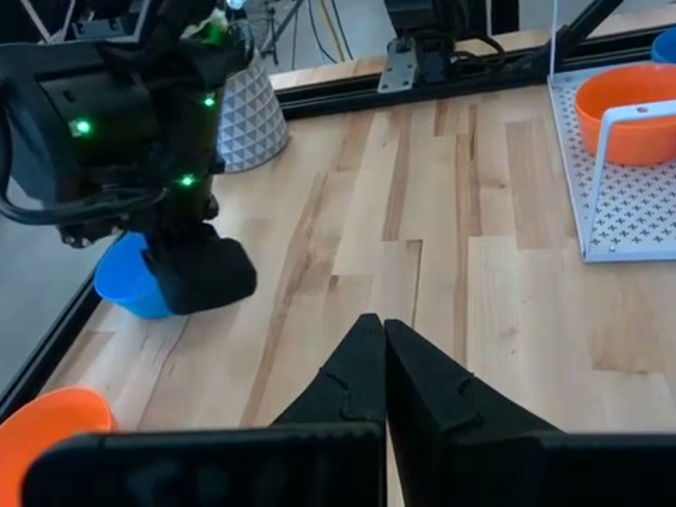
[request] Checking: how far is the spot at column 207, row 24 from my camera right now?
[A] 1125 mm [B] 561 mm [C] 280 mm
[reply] [C] 280 mm
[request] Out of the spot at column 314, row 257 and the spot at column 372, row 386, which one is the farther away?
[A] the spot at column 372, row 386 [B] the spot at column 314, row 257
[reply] [B] the spot at column 314, row 257
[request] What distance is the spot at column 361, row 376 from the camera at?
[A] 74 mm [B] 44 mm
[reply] [A] 74 mm
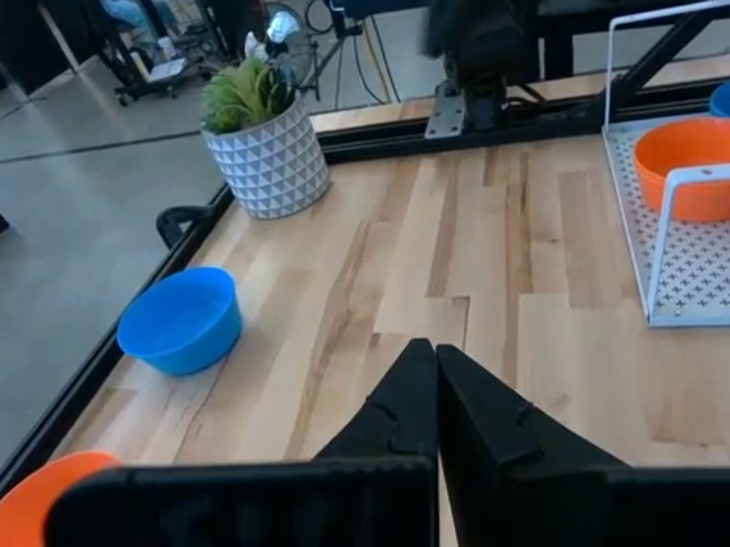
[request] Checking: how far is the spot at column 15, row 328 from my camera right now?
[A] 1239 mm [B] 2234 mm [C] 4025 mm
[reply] [B] 2234 mm
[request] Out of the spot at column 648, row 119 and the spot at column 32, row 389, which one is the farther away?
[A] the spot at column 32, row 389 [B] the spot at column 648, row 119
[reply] [A] the spot at column 32, row 389
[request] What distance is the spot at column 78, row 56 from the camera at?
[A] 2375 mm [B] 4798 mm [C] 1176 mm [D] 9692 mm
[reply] [B] 4798 mm
